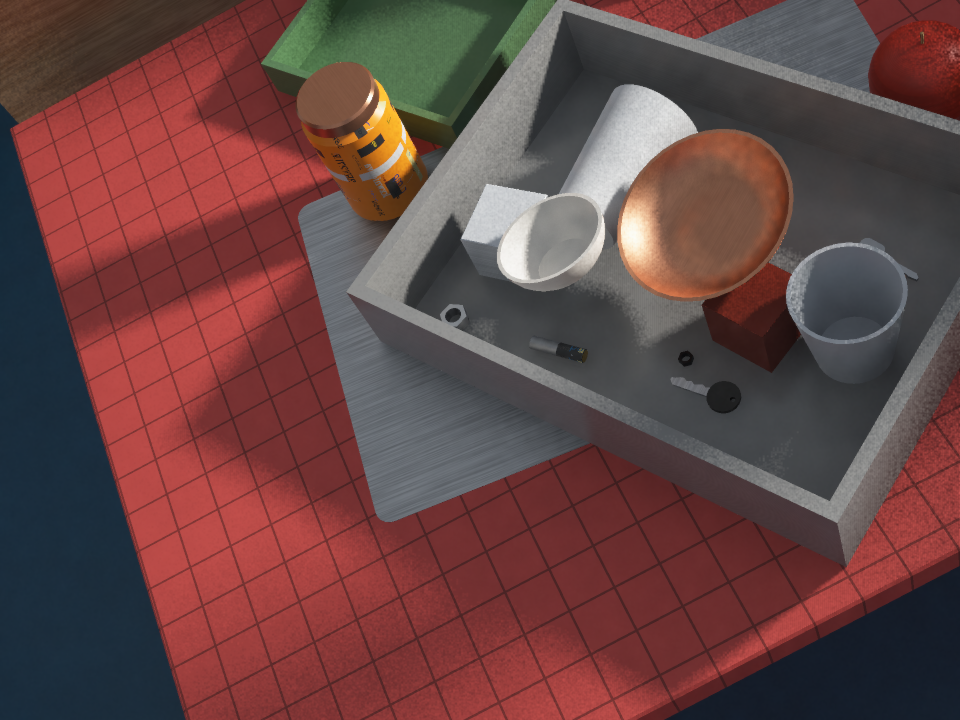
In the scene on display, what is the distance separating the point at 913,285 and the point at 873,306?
0.043m

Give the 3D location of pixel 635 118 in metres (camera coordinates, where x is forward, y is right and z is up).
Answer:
(1.073, 0.115, 0.179)

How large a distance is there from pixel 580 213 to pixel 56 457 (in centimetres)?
118.5

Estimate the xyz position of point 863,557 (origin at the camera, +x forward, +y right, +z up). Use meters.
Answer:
(0.944, 0.249, -0.128)

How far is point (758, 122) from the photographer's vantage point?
1122 mm

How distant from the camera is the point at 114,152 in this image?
52.22 inches

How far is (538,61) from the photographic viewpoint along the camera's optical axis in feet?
3.764

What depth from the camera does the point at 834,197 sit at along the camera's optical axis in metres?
1.078

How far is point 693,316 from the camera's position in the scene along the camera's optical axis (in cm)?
106.3

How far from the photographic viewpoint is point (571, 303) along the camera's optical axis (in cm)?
110.0

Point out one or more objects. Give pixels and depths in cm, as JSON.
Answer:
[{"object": "battery", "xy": [558, 349], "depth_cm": 107.1}, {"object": "jar", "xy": [360, 140], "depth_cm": 110.2}]

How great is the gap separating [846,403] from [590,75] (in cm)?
37.3

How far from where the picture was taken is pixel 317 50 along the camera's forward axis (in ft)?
4.296

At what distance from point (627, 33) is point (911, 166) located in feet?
0.783

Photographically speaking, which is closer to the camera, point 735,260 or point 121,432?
point 735,260

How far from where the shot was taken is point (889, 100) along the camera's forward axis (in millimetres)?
1018

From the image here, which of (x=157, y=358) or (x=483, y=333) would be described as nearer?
(x=483, y=333)

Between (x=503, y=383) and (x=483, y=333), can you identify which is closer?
(x=503, y=383)
